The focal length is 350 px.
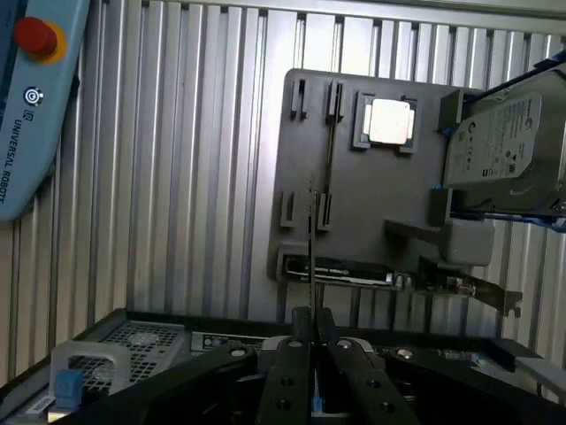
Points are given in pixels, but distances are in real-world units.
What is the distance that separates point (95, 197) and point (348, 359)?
338 mm

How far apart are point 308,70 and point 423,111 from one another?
0.410 ft

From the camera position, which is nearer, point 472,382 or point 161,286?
point 472,382

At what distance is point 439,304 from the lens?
374mm

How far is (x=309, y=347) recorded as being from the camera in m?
0.108

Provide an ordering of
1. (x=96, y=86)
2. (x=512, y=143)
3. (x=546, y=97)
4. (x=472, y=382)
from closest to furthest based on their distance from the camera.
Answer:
(x=472, y=382) → (x=546, y=97) → (x=512, y=143) → (x=96, y=86)

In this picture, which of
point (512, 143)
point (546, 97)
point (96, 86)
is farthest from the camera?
point (96, 86)

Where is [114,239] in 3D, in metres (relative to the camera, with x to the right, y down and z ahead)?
(-0.173, 0.024, 0.357)

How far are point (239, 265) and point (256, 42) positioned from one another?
0.230 metres

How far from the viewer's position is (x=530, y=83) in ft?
0.810

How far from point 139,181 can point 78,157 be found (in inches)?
2.63

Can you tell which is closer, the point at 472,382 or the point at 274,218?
the point at 472,382

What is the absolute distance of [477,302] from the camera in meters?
0.376

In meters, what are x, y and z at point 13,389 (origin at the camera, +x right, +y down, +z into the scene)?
(-0.160, 0.103, 0.206)

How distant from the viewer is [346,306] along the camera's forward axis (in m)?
0.371

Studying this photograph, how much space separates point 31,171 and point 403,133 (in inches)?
13.98

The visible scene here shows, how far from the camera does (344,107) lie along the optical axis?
0.330 m

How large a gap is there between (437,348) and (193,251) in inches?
10.64

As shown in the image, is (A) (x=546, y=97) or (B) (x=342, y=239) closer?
(A) (x=546, y=97)

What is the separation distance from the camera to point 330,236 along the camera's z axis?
0.357 m

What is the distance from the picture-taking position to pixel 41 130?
1.029ft

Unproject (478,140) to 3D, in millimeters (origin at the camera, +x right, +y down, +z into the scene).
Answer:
(171, -66, 300)

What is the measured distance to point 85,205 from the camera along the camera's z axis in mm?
355
